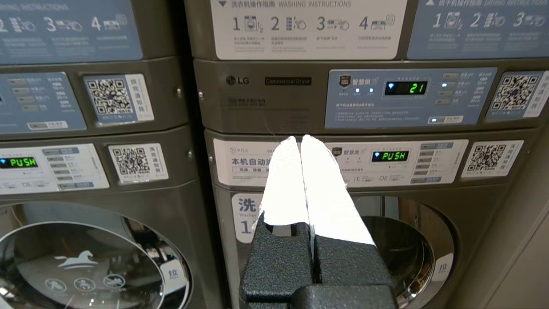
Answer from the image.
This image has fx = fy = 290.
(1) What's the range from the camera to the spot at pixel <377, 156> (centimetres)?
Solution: approx. 54.0cm
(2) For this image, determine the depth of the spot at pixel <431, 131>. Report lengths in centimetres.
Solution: approx. 51.9cm
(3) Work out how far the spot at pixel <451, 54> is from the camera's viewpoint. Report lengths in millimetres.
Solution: approx. 448mm
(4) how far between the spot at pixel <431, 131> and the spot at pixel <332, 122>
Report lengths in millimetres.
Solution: approx. 184mm
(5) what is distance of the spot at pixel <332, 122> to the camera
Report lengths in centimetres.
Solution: approx. 50.2cm
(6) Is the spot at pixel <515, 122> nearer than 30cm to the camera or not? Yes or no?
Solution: no
